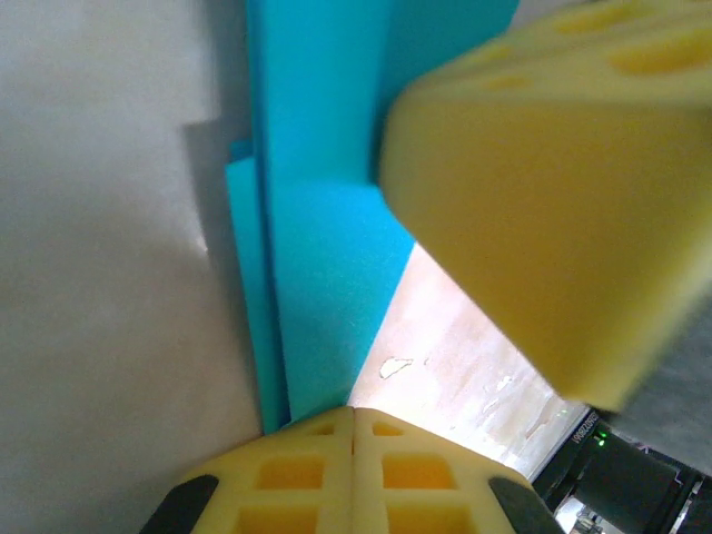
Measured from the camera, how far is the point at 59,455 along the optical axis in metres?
0.05

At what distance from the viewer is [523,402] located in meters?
0.20

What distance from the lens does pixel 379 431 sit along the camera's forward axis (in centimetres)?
8.2

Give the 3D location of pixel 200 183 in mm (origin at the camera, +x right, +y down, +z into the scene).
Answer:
(-17, -10, 51)

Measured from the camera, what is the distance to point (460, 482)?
6.4 cm

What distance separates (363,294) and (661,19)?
0.172ft

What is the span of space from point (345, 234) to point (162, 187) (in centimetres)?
2.6

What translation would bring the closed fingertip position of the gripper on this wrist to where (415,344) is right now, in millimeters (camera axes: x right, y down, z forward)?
(15, -17, 9)

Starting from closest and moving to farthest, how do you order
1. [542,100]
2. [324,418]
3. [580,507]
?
[542,100], [324,418], [580,507]

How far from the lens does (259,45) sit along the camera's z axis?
0.148 ft

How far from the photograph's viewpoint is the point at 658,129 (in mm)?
31

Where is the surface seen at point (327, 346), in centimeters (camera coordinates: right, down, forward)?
(-0.4, 1.3, 7.5)

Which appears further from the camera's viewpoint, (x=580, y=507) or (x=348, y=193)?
(x=580, y=507)

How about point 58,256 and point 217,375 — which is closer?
point 58,256

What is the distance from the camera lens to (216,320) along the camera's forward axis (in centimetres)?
6.0

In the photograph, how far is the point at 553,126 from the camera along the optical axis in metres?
0.04

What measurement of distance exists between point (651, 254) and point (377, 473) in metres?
0.05

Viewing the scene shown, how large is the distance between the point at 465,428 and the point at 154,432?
12.0cm

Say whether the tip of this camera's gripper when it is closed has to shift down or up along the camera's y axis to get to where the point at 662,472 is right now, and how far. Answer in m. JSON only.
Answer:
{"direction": "down", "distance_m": 0.118}

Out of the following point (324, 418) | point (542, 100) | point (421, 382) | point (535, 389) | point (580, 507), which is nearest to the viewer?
point (542, 100)

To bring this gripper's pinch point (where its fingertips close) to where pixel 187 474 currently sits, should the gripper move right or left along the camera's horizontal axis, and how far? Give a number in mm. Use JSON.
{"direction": "left", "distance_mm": 26}

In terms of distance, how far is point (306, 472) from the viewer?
0.238 ft

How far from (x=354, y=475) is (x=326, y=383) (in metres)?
0.02

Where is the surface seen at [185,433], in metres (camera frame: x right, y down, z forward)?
(-0.024, 0.024, 0.065)

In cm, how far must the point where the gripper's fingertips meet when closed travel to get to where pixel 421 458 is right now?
2.5

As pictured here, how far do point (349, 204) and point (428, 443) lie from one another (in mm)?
43

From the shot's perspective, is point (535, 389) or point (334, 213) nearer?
point (334, 213)
